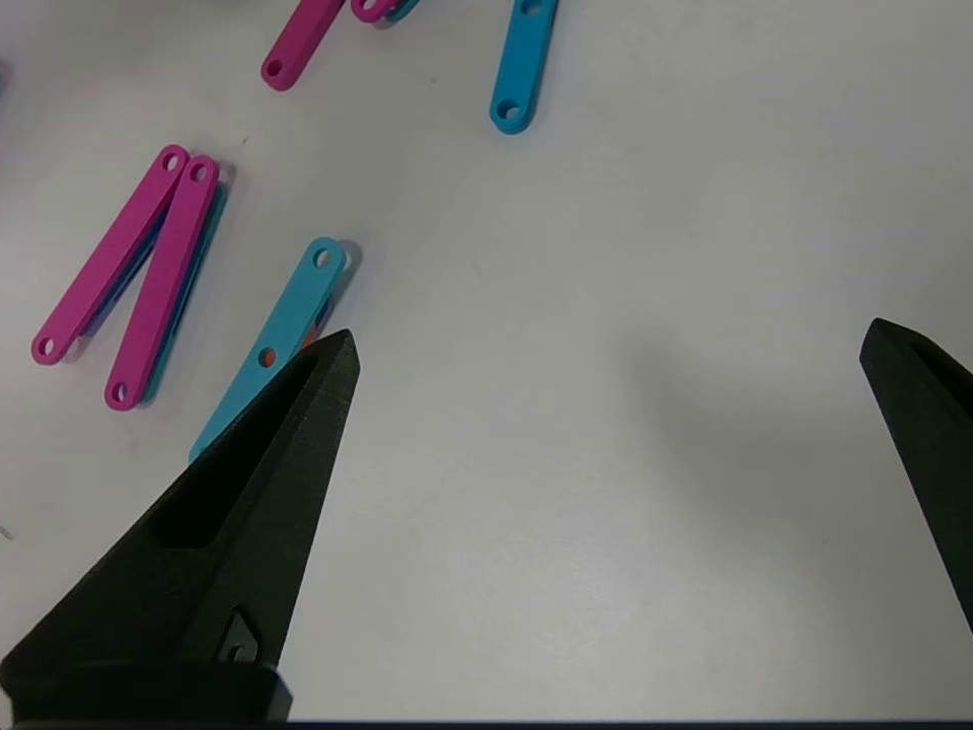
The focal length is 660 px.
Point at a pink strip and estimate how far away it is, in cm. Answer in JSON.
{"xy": [129, 231], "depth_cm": 32.5}
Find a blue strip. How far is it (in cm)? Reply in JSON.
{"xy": [308, 295], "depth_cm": 28.9}
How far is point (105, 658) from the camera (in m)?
0.064
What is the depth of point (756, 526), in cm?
23.2
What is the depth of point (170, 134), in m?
0.346
